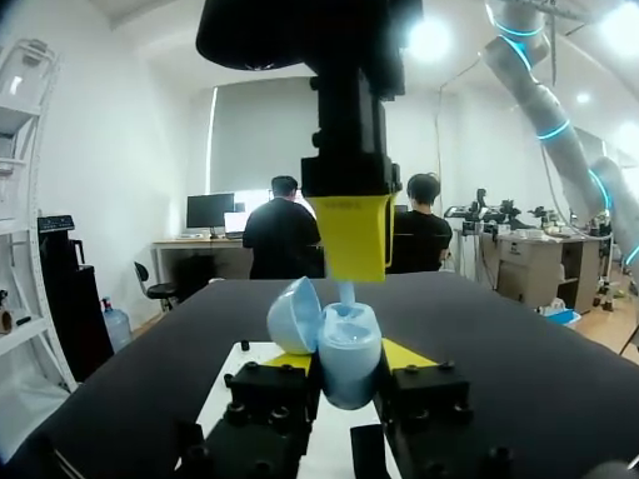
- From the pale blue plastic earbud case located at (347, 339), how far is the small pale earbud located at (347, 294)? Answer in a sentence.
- They're about 0.02 metres apart.
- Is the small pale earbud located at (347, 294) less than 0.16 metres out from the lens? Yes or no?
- yes
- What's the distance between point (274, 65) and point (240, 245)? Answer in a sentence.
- The distance is about 1.95 metres.
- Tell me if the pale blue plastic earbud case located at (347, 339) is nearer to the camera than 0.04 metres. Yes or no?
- no
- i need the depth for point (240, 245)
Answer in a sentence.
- I'd estimate 1.98 metres.
